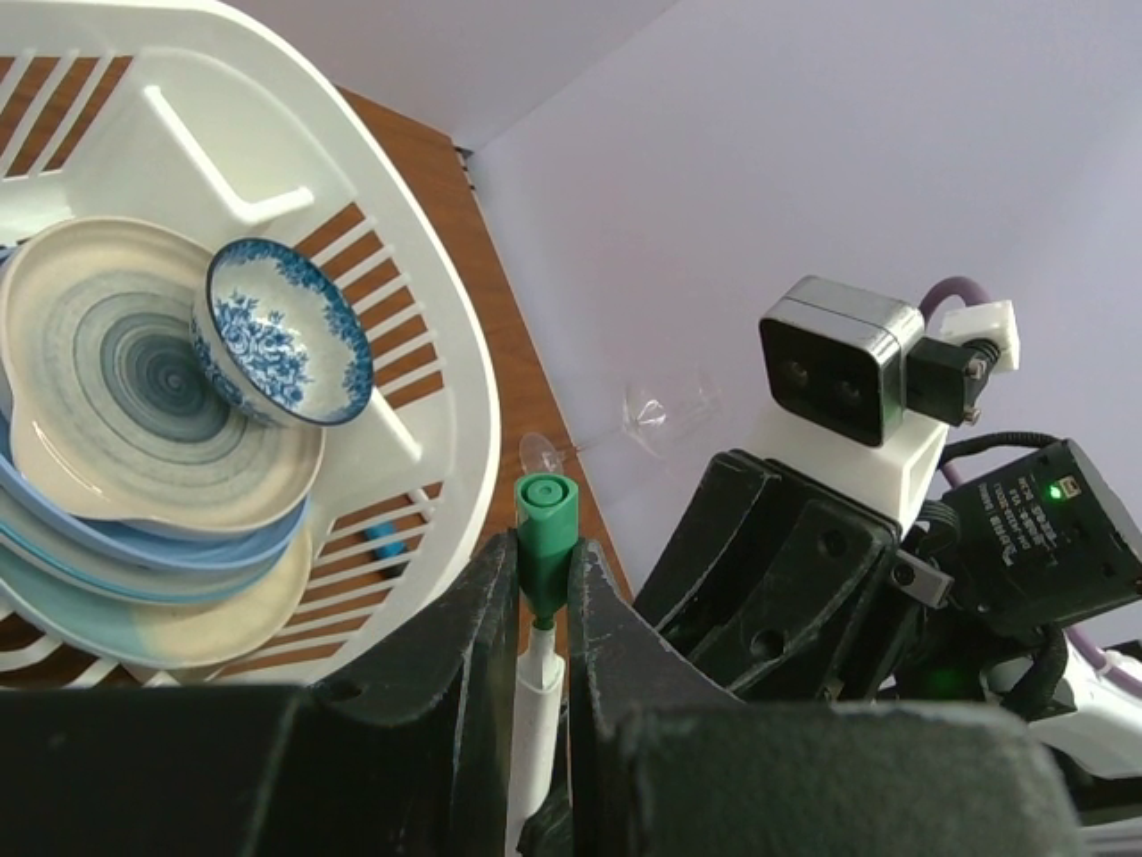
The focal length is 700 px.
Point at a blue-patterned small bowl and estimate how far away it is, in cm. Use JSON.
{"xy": [279, 340], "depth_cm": 44.6}
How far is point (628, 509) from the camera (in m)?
0.92
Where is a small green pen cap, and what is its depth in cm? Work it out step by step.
Pixel: (545, 499)
Endpoints: (520, 551), (571, 551)
Size in the image = 571 - 520 = 51 px
Real size ≈ 1.0 cm
Distance from the camera = focal length · real size / size in the image = 700 · 1.0 / 51 = 13.7 cm
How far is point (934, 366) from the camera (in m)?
0.18
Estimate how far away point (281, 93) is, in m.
0.44
